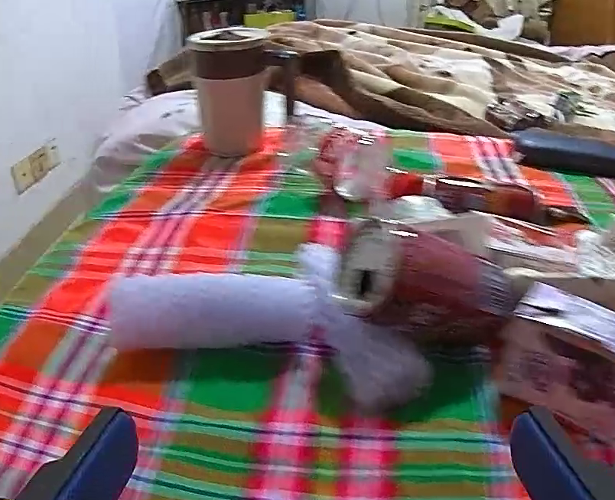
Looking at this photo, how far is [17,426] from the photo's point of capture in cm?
20.2

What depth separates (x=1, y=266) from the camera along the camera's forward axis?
1.168 m

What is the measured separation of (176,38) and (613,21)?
216.8 centimetres

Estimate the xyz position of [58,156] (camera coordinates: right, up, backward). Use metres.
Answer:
(-0.844, 0.324, -1.419)

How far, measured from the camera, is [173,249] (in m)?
0.343

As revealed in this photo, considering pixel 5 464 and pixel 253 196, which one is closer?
pixel 5 464

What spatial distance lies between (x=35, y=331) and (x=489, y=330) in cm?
27.4

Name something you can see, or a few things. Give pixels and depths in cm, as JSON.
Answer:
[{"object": "red can", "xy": [424, 292], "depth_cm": 20.2}]

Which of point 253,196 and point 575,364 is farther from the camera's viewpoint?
point 253,196

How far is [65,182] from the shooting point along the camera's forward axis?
1.461m

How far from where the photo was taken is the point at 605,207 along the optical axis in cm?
38.6

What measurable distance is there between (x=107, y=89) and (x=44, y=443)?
70.34 inches

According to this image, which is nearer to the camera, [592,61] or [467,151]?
[467,151]

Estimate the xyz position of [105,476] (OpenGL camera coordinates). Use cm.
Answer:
(-4.4, -4.8, -8.6)

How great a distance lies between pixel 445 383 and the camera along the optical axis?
227 millimetres

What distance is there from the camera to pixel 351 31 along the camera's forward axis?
1621 mm

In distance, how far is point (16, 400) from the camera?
0.218m

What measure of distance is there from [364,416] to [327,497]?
0.153 ft
